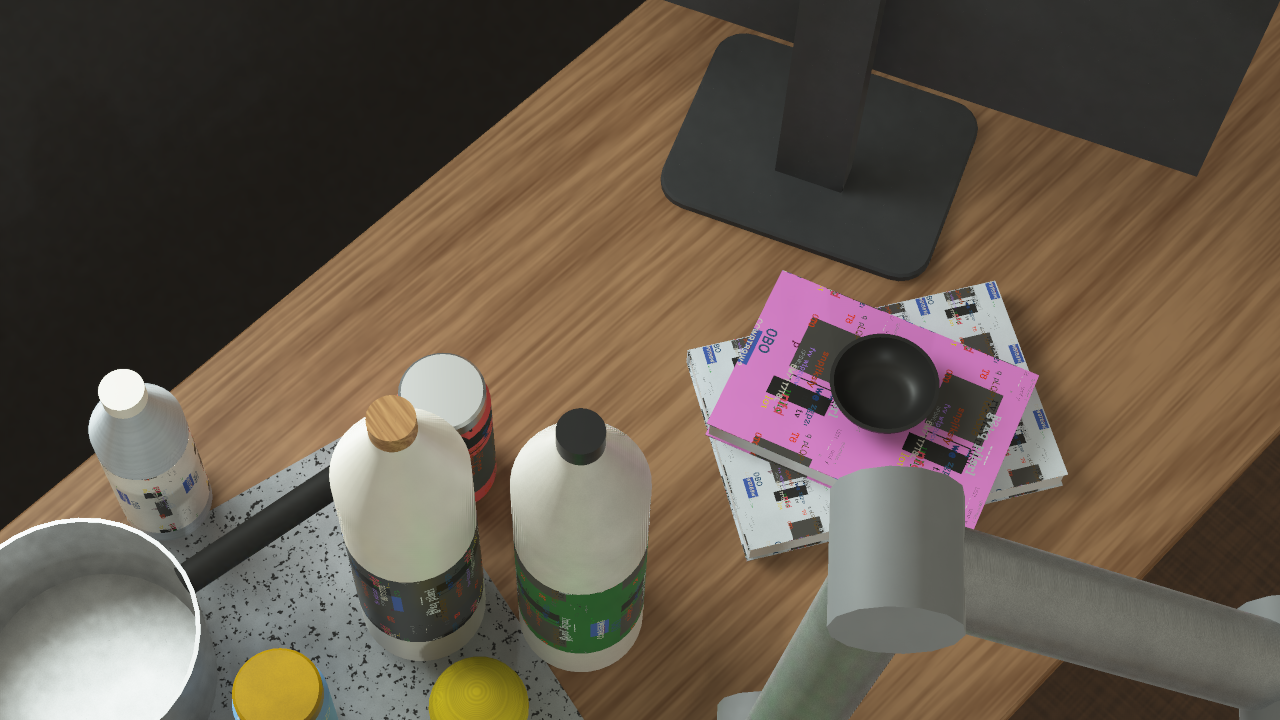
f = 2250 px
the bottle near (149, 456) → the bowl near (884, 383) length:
53cm
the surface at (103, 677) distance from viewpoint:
157cm
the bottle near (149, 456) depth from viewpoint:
150cm
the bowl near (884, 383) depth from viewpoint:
164cm
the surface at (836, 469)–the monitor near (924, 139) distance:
31cm
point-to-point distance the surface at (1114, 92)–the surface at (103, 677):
81cm
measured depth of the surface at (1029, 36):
154cm
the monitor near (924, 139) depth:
177cm
